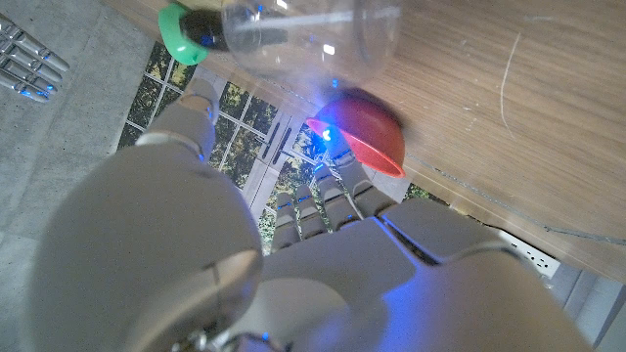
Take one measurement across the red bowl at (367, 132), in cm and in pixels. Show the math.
True span ~ 11.8 cm
Opposite edges: (326, 104), (404, 155)
Apparent span = sqrt((404 - 326)**2 + (155 - 104)**2) = 93 px
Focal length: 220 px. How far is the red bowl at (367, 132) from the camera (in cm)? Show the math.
Depth = focal length * true span / apparent span = 220 * 11.8 / 93 = 27.9 cm
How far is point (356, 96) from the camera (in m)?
0.292
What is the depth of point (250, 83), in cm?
60.5
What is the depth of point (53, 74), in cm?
35.2
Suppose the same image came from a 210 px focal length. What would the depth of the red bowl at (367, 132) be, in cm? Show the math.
Depth = focal length * true span / apparent span = 210 * 11.8 / 93 = 26.6 cm
